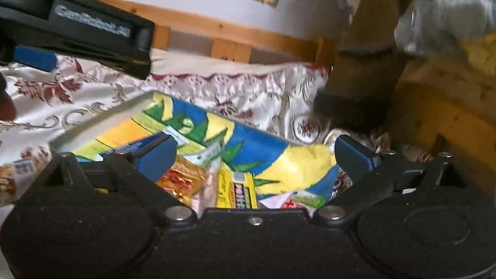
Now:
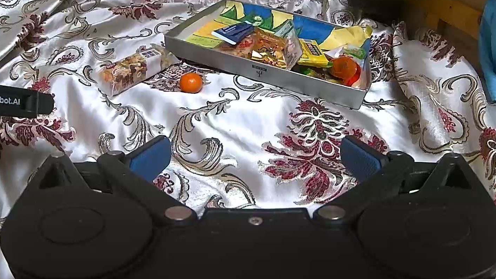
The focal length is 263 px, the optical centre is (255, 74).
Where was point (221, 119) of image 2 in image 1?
out of view
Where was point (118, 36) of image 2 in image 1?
[18, 121]
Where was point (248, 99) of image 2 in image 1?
hidden
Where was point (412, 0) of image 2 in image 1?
[401, 102]
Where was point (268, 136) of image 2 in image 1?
out of view
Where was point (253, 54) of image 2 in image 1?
hidden
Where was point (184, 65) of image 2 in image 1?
hidden
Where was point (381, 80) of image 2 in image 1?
hidden
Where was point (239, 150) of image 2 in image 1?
out of view
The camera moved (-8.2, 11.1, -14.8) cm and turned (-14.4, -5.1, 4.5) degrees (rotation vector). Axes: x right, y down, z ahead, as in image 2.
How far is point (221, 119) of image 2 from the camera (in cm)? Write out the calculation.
Match in image 1: out of view, so can't triangulate
Estimated depth ≈ 31.0 cm
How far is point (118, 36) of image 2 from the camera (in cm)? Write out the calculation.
Match in image 1: (18, 121)
Lens distortion: too large to triangulate
Estimated depth ≈ 50.4 cm
